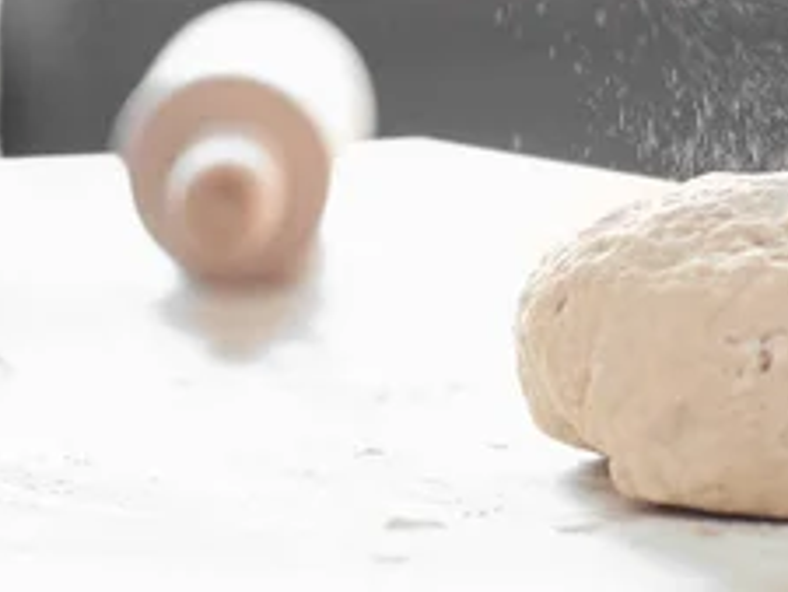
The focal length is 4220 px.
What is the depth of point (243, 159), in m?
1.12
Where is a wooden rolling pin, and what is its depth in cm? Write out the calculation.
Location: (243, 138)
Edge pixels: (190, 274), (295, 5)
Size in pixels = sqrt((295 - 190)^2 + (274 - 5)^2) = 289 px
Physical size ≈ 7.7 cm
Distance from the camera = focal length * physical size / size in pixels = 4220 * 7.7 / 289 = 112.4 cm
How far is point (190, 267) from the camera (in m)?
1.09
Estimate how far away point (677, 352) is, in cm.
86.5
